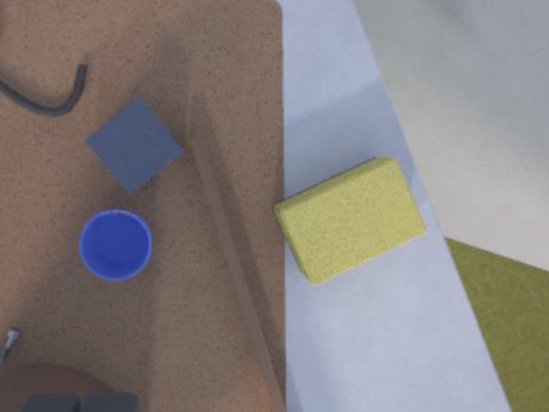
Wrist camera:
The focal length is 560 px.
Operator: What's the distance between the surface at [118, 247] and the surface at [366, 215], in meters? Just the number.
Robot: 0.175
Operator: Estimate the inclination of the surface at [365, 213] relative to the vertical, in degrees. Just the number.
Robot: 90
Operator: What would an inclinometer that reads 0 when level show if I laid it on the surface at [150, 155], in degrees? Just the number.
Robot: 0
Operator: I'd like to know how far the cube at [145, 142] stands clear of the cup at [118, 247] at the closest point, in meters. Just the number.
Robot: 0.012
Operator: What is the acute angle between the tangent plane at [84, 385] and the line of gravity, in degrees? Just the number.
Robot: 1
